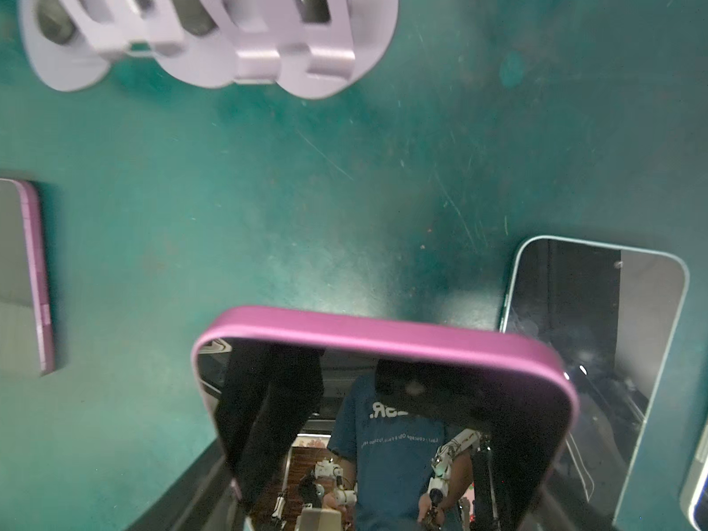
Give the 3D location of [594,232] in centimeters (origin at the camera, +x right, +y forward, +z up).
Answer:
(11.9, 14.1, 1.5)

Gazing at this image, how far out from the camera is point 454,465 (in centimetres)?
6.9

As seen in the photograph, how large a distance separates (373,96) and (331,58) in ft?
0.124

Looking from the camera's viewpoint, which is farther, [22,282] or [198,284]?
[22,282]

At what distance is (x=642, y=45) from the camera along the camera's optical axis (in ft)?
0.411

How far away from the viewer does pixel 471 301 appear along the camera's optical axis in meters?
0.163

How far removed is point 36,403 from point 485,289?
377 mm

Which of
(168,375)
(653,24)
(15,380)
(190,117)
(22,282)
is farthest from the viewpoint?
(15,380)

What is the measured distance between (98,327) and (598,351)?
0.335 metres

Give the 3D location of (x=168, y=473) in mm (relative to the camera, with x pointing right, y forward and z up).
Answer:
(-144, 246, -152)

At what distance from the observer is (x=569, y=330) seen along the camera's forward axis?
0.146 m

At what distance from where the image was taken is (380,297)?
177 mm

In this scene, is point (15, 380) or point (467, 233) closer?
point (467, 233)

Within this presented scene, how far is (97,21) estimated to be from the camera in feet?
0.469

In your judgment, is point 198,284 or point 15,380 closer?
point 198,284

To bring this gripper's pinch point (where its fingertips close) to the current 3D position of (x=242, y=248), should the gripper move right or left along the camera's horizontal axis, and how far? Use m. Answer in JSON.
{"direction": "left", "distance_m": 0.076}

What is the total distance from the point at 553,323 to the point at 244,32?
0.194 m

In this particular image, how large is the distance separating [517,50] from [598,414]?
0.580ft

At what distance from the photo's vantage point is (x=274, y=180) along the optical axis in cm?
18.5

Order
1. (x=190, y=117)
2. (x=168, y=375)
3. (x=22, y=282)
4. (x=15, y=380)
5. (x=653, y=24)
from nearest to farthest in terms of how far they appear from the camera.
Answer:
(x=653, y=24) < (x=190, y=117) < (x=168, y=375) < (x=22, y=282) < (x=15, y=380)

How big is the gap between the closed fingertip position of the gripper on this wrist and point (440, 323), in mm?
88

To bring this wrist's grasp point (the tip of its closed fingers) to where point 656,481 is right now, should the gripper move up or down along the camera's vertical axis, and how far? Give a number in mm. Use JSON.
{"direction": "down", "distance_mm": 58}

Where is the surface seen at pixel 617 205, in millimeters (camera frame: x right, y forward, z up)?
(128, 137, 27)

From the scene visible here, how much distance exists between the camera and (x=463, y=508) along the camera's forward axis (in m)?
0.070

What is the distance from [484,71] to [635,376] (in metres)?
0.161

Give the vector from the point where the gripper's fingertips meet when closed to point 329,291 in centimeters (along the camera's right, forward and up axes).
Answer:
(-1.8, 9.0, 3.3)

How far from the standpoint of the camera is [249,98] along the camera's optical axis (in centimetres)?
18.2
